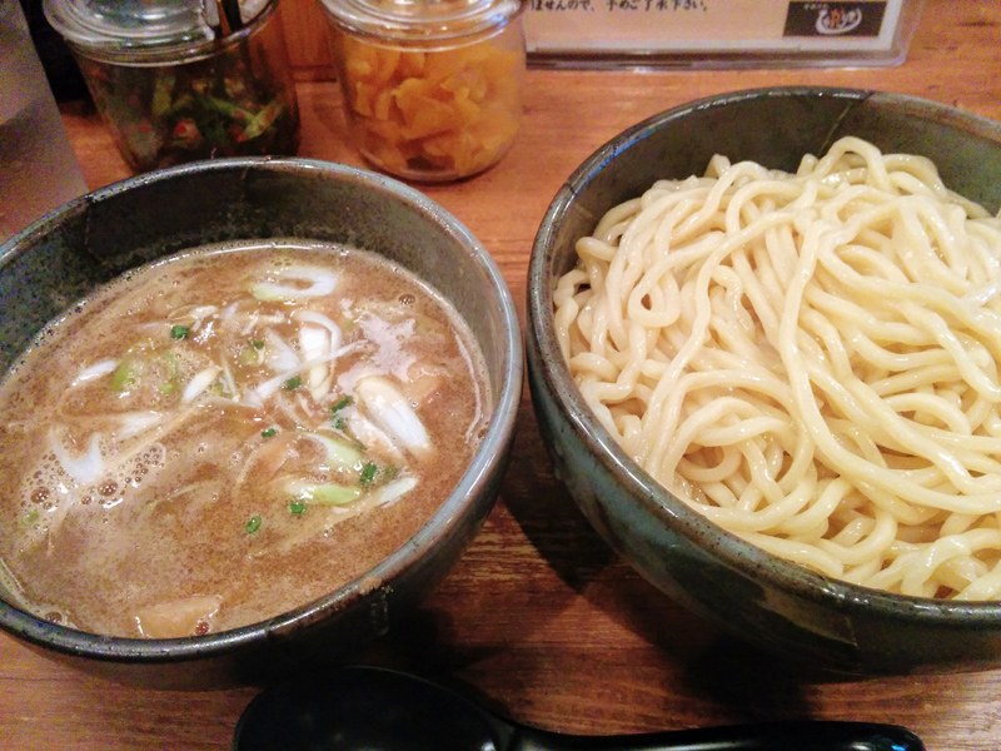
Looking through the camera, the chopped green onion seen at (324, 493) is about 0.31 m away.
